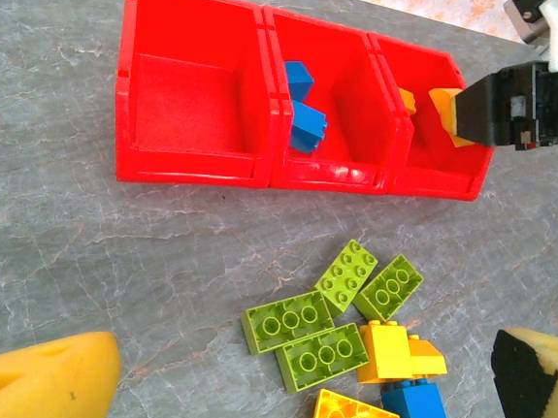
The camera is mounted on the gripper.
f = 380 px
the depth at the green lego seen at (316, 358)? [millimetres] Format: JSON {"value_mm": 278}
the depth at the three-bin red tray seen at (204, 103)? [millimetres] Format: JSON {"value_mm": 383}
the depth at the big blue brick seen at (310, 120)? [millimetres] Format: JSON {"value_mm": 377}
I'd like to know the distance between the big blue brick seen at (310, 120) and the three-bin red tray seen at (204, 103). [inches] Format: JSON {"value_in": 4.3}
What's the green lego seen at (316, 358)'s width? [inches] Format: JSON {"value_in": 1.2}
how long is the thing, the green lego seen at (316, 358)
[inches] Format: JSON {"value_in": 2.6}
